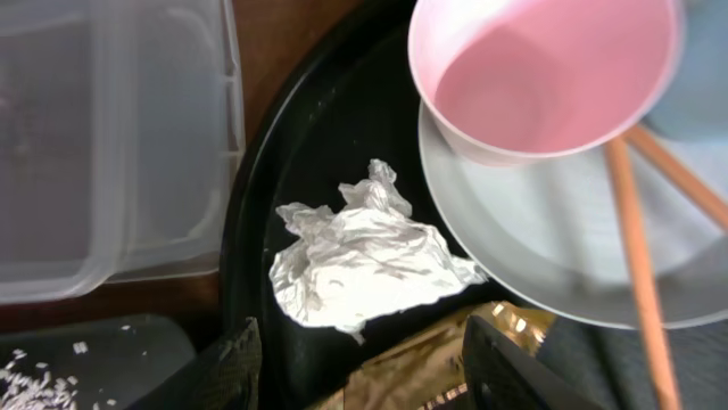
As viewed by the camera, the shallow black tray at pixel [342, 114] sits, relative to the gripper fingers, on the left.
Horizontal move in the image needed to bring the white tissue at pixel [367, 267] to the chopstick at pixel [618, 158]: right.
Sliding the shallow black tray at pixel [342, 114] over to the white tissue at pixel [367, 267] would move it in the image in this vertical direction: down.
